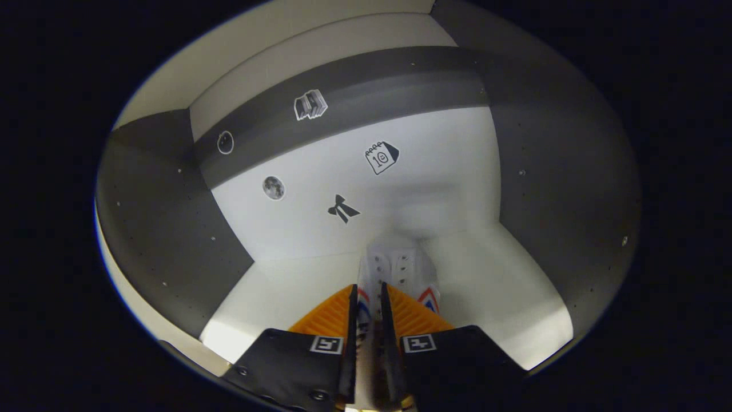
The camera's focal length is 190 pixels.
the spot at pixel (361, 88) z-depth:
180 millimeters
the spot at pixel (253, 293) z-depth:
246 millimeters
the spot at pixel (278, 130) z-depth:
210 millimeters
